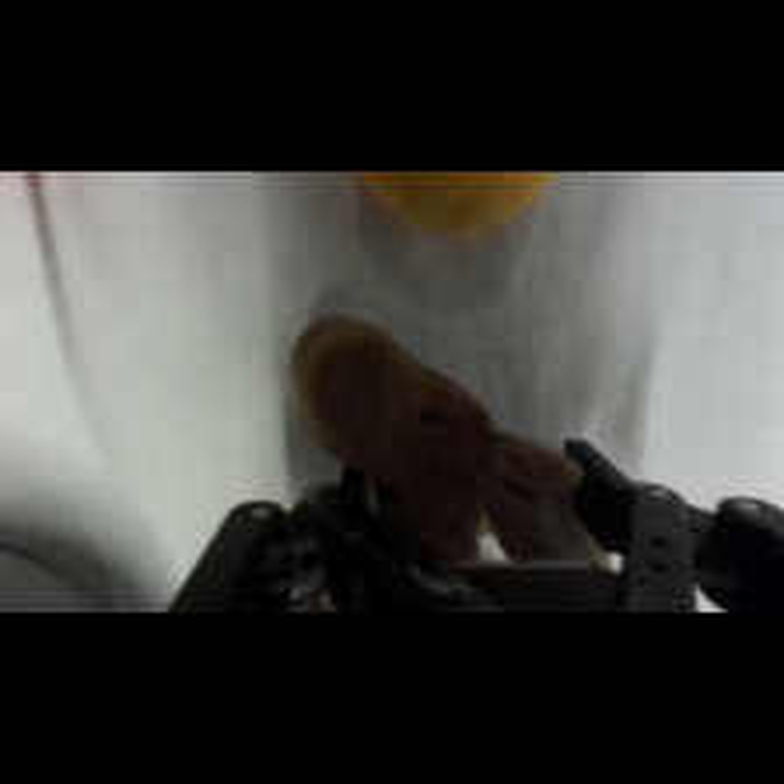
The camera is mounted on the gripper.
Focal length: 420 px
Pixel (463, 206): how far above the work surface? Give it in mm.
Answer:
It's 36 mm up.
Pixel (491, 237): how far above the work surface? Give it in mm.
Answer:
Its height is 0 mm.
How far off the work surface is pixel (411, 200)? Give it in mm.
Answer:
It's 31 mm up.
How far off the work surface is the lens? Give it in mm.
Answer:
It's 164 mm up.
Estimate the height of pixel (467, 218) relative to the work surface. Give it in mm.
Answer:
It's 33 mm up.
